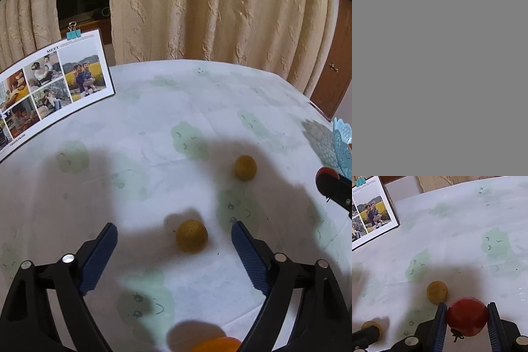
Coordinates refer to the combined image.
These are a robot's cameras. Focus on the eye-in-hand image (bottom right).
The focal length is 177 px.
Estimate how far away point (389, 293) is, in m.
0.239
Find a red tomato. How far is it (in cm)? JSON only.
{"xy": [467, 316], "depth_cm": 10.7}
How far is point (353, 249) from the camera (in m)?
0.377
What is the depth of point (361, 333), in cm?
13.7
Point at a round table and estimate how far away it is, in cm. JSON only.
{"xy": [525, 224], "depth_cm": 27.8}
